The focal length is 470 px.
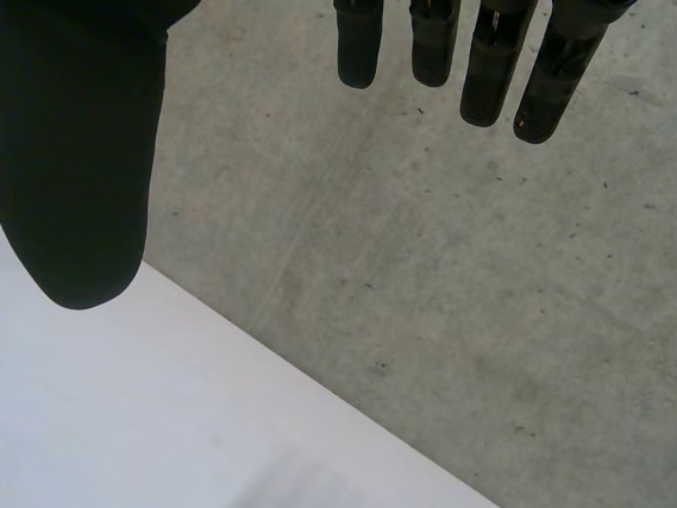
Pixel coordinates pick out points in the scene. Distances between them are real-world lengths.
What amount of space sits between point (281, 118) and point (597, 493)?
0.685 metres

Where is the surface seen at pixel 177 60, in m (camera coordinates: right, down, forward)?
(-0.270, -0.326, 0.777)

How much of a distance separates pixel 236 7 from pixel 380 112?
302mm

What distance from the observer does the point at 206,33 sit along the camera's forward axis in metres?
0.760

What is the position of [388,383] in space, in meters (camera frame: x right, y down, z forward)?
(0.073, 0.189, 0.690)

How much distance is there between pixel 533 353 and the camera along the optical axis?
631 mm

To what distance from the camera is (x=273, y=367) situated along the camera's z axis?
0.690m

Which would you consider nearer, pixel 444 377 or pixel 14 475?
pixel 14 475

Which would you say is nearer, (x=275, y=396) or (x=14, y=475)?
(x=14, y=475)

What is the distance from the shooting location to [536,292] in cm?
62.8

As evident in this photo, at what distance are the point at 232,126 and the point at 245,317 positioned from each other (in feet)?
1.005

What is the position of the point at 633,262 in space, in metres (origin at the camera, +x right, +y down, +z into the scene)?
(0.378, 0.011, 0.593)

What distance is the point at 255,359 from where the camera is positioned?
682 mm

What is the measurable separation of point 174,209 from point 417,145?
1.358 feet

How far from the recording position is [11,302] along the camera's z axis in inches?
20.55

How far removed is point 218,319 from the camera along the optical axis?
2.434ft

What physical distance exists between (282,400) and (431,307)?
0.787 ft

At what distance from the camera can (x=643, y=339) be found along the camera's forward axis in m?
0.593

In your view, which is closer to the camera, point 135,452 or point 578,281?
point 135,452

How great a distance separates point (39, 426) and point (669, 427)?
69.6 centimetres

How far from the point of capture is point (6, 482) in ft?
1.103
